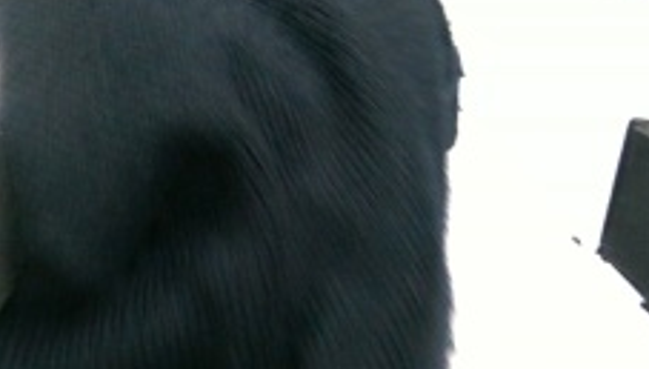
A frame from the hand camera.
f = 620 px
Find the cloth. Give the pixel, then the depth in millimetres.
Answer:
[250, 130], 82 mm
